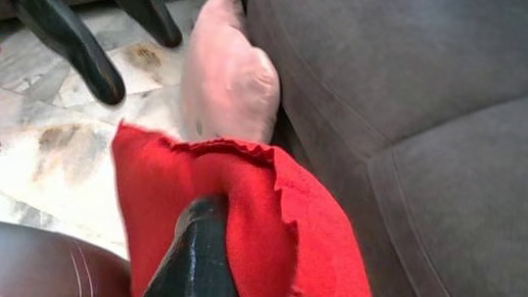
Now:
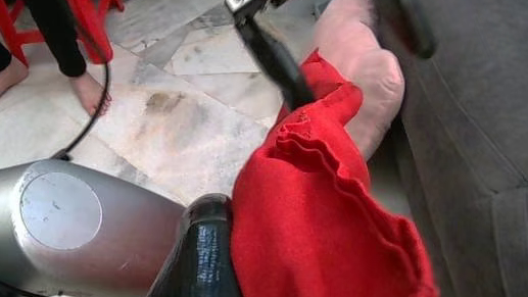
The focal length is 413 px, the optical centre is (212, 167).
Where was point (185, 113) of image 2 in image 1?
[82, 144]
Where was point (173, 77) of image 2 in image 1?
[63, 110]
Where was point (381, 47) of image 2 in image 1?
[252, 45]
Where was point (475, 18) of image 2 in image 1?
[322, 7]
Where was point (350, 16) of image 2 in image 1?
[220, 22]
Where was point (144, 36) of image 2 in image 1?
[26, 73]
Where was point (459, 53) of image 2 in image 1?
[315, 39]
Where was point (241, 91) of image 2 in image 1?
[136, 111]
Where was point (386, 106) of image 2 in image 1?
[267, 99]
